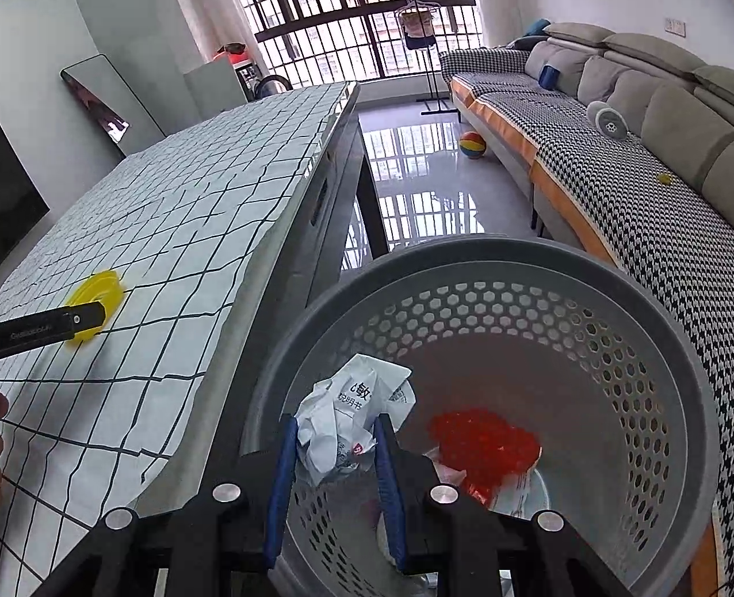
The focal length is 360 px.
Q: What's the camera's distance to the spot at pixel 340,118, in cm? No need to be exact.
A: 50 cm.
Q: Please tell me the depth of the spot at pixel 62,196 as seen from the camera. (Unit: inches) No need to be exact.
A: Maybe 51 in.
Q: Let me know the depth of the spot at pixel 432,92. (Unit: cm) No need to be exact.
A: About 316 cm from the camera.
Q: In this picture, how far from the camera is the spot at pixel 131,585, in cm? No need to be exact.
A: About 4 cm from the camera.
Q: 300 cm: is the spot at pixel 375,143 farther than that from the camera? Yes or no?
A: No.
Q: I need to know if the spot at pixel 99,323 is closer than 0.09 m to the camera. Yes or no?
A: No.
